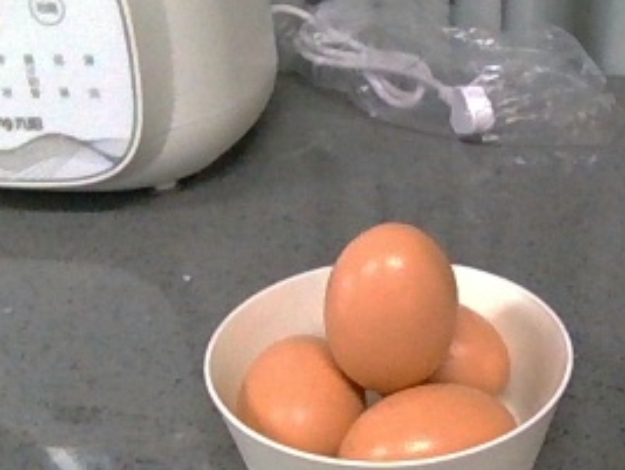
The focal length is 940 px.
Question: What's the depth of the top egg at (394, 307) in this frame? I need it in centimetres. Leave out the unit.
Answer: 27.7

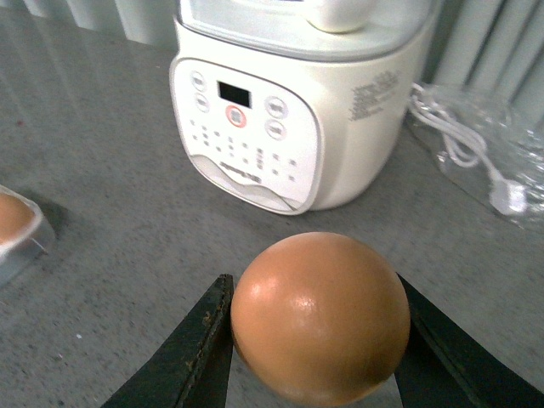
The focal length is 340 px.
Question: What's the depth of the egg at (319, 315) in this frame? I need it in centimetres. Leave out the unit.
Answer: 7.0

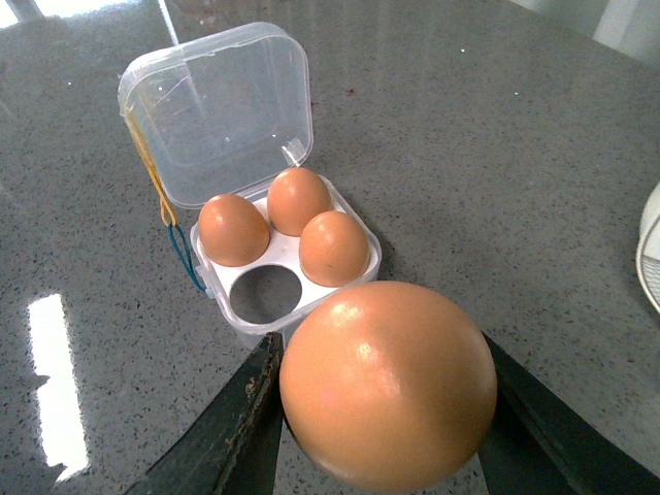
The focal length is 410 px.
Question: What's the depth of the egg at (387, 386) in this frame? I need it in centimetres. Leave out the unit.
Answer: 6.8

